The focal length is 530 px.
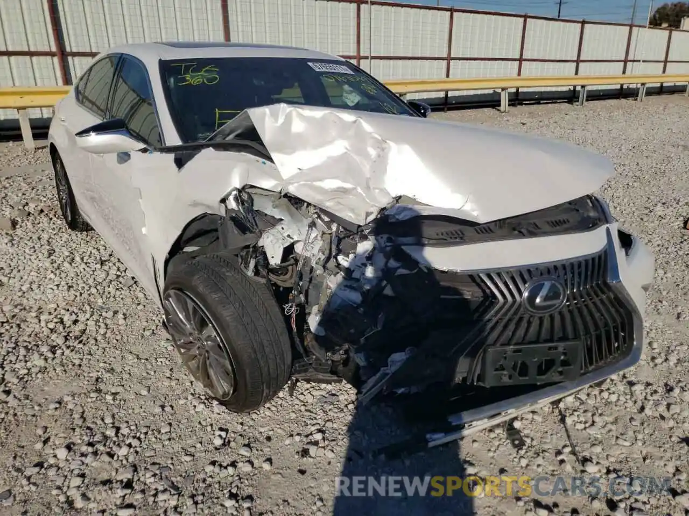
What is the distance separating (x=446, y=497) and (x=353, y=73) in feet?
9.53

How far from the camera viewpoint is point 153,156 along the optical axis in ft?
8.94

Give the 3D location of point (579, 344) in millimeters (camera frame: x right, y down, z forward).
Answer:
(926, 340, 2105)

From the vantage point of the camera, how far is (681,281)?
396cm

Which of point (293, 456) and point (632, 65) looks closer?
point (293, 456)

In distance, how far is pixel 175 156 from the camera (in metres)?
2.60

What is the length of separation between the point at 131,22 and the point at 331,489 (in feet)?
32.0

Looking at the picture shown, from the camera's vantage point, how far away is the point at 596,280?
7.48 feet

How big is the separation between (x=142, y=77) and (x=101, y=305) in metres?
1.51

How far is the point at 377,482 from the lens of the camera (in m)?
2.22

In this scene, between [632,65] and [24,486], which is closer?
[24,486]

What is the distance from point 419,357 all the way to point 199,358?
1130 millimetres

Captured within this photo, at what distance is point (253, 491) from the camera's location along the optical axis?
217cm

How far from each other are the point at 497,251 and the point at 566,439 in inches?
39.4

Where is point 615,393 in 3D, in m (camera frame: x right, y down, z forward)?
(1.39, 0.70, 2.75)

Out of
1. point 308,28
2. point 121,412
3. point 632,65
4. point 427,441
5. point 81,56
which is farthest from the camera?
point 632,65

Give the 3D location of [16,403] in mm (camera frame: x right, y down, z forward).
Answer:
(-1628, 722, 2650)

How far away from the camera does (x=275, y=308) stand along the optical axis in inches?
88.5

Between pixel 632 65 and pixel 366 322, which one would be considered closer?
pixel 366 322

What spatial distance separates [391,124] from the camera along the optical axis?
2402 millimetres

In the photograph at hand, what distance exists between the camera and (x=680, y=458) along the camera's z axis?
2.34 metres

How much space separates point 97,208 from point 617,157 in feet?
24.7

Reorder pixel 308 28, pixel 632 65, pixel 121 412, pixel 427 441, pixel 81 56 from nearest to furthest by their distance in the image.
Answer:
pixel 427 441
pixel 121 412
pixel 81 56
pixel 308 28
pixel 632 65
